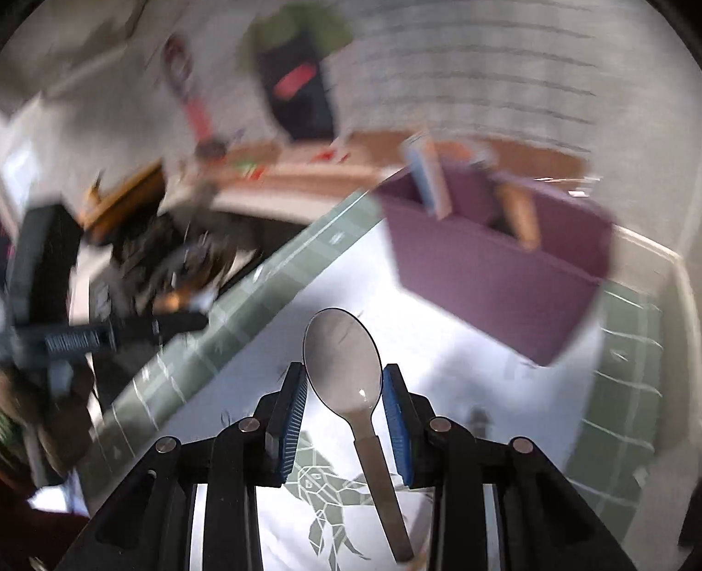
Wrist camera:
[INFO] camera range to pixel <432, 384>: 204 millimetres
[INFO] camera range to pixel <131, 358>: 294 millimetres
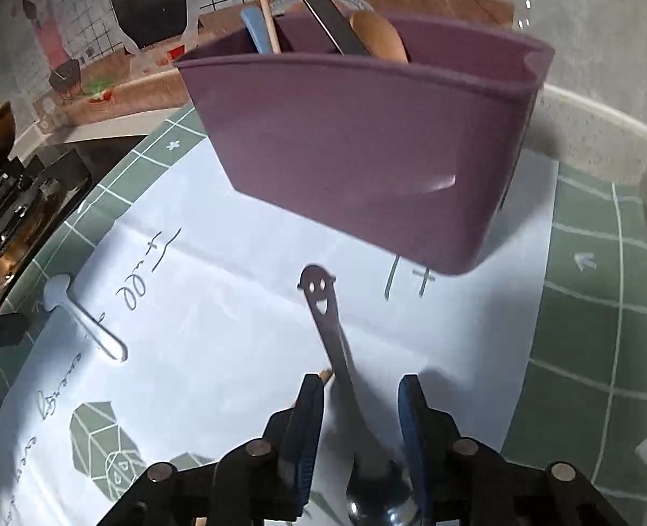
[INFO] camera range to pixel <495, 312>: 142 millimetres
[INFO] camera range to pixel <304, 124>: 138 millimetres
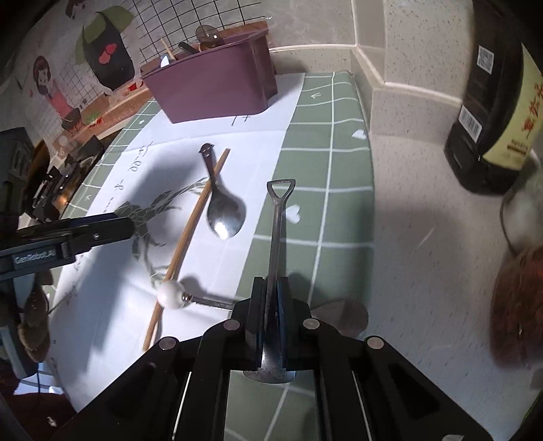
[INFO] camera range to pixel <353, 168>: 157 millimetres
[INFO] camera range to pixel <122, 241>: 185 millimetres
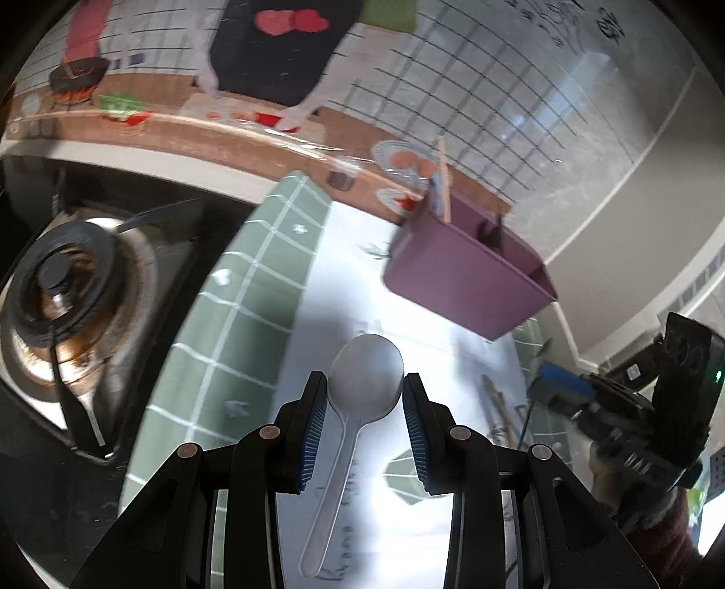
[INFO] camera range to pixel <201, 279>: 198 millimetres
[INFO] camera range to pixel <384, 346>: 131 millimetres
